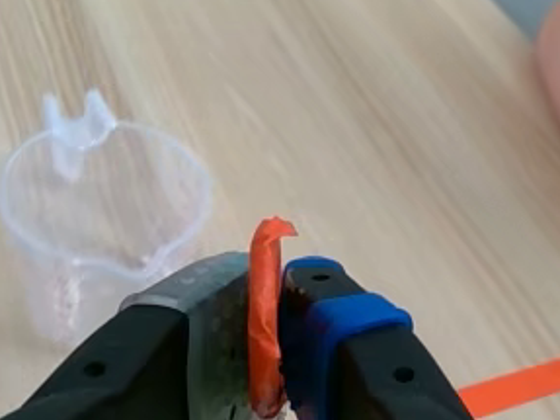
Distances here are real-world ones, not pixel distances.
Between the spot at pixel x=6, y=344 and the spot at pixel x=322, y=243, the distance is 19 cm.
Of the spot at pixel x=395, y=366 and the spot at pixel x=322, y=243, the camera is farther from the spot at pixel x=322, y=243.
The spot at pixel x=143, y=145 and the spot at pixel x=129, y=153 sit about 1 cm from each other.
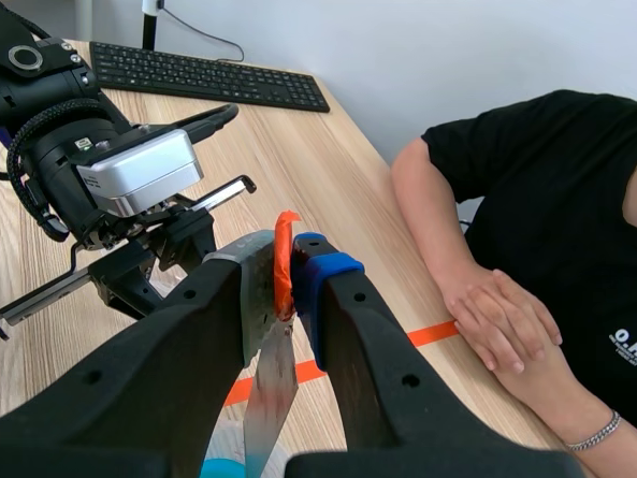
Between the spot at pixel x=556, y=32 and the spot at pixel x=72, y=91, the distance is 80 cm.
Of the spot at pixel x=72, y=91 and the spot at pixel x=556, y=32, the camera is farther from the spot at pixel x=556, y=32.
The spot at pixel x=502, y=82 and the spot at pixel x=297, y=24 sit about 44 cm from each other.
